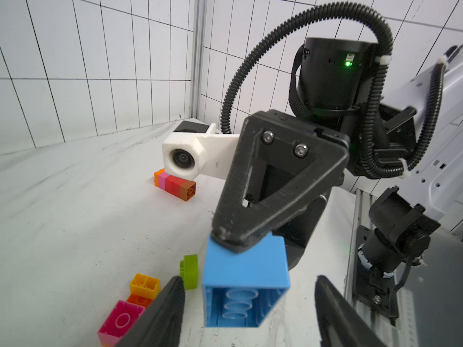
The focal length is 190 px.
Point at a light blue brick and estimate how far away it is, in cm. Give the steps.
Pixel: (236, 283)
Opposite edges: (202, 284), (289, 278)
Apparent size = sqrt((289 - 202)^2 + (284 - 278)^2) = 87 px
Actual size: about 3.2 cm
Distance = focal length * actual size / apparent size = 190 * 3.2 / 87 = 7.0 cm
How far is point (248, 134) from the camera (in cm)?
11.3
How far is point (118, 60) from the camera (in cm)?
55.1
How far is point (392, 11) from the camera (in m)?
0.477
